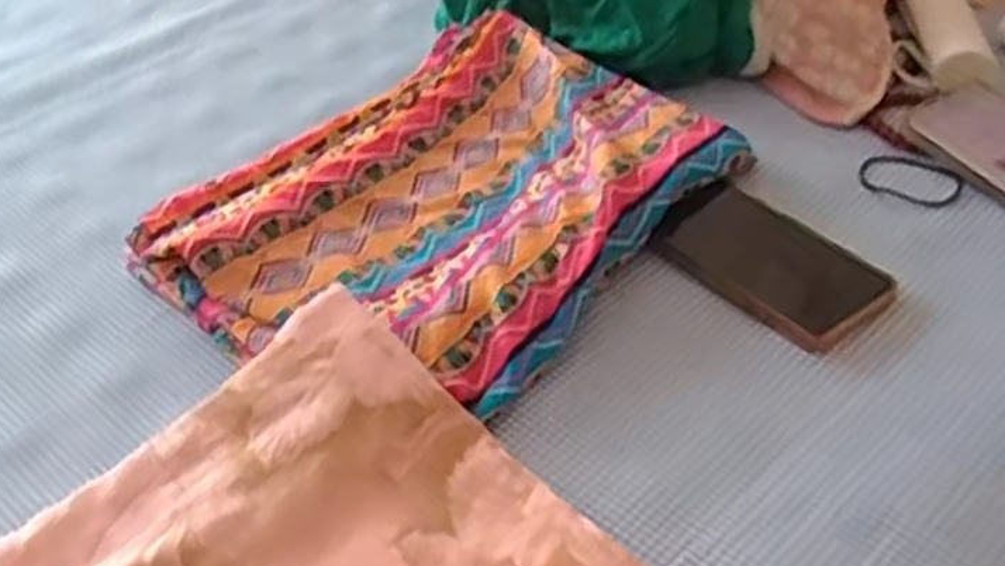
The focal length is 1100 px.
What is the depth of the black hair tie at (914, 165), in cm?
73.3
